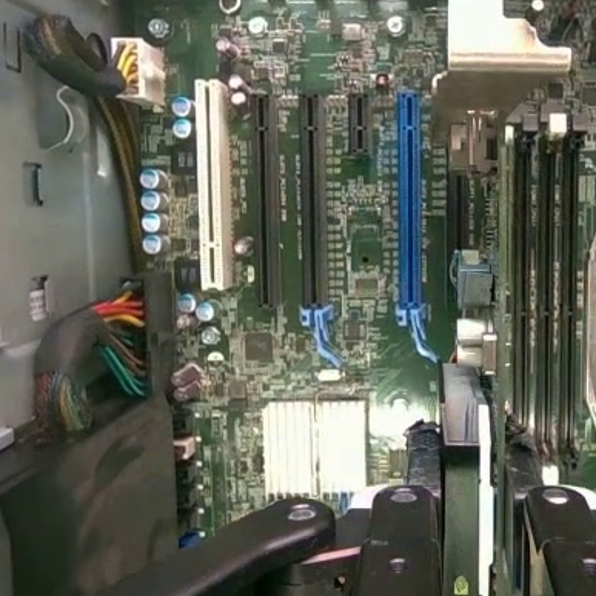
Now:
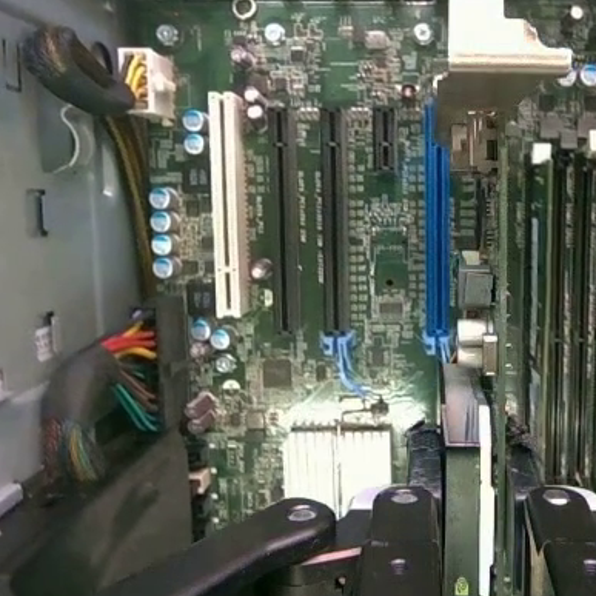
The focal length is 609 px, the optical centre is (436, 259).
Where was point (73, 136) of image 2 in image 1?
[68, 116]
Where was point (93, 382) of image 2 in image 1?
[82, 341]
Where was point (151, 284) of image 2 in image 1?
[141, 260]
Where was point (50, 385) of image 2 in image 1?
[42, 343]
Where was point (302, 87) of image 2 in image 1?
[283, 76]
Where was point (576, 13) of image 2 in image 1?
[538, 5]
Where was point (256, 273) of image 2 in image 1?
[239, 249]
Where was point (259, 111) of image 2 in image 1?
[242, 98]
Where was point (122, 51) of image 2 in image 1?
[115, 41]
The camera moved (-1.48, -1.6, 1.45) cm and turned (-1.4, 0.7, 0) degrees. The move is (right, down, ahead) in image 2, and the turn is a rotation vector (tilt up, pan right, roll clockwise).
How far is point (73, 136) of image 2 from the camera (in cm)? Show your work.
Same point in image 1: (68, 116)
Lens distortion: small
Corrected for the turn = (68, 116) rotated by (1.4, -0.7, 0) degrees = (55, 99)
Parallax in y = 99 - 136 = -37 px
Pixels from centre = 99 - 259 = -160 px
Depth = (focal length * move down - pixels from centre * move ahead) / parallax = (609 * (-1.6) - (-160) * 1.45) / (-37) = (-974.4 - (-232)) / (-37) = -742.4 / (-37) = 20.1 cm
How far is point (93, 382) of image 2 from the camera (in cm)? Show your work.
Same point in image 1: (82, 341)
Lens distortion: small
Corrected for the turn = (82, 341) rotated by (1.4, -0.7, 0) degrees = (73, 326)
Parallax in y = 326 - 382 = -56 px
Pixels from centre = 326 - 259 = 67 px
Depth = (focal length * move down - pixels from centre * move ahead) / parallax = (609 * (-1.6) - 67 * 1.45) / (-56) = (-974.4 - 97.15) / (-56) = -1071.55 / (-56) = 19.1 cm
